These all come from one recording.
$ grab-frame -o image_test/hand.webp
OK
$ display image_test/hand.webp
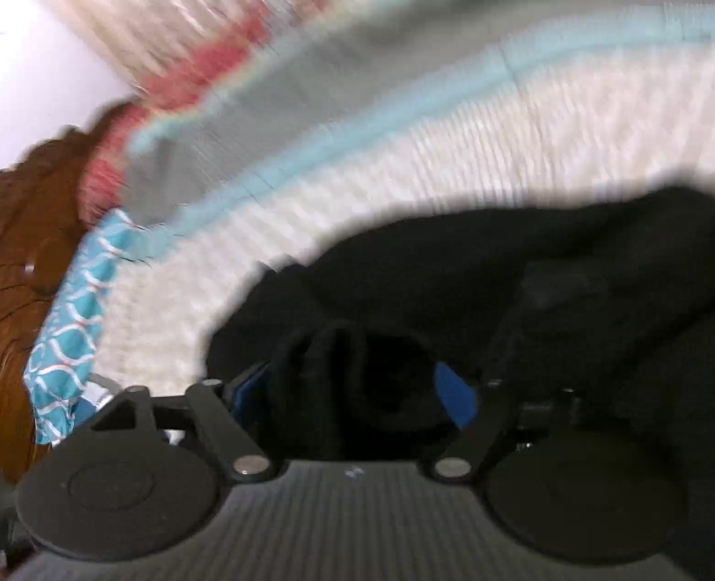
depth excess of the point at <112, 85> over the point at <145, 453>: 36.4 in.
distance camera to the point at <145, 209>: 28.3 in.
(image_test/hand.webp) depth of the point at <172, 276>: 18.7 in.
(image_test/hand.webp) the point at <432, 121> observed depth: 11.4 in.
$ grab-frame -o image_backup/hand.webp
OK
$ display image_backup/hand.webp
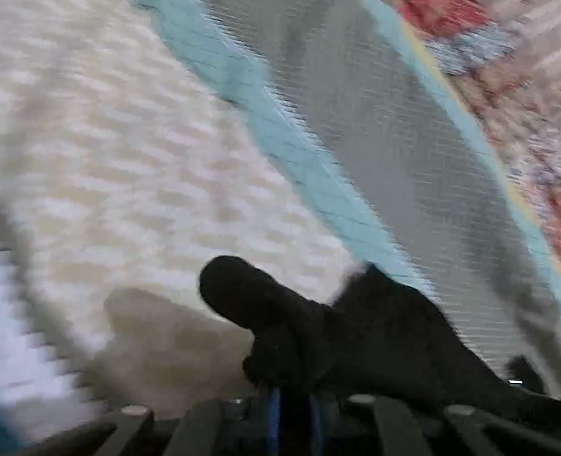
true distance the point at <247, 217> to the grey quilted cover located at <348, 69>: 11.5 in.
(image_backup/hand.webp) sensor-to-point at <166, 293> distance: 11.1 in.
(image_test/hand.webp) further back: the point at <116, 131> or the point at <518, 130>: The point at <116, 131>.
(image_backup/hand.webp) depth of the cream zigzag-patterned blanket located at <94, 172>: 11.4 in.
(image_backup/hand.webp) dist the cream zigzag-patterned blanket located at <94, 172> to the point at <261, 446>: 9.9 in.
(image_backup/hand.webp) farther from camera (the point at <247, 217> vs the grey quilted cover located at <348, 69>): The grey quilted cover located at <348, 69>.
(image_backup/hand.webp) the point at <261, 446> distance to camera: 3.4 in.
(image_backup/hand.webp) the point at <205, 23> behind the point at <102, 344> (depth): 8.9 in.
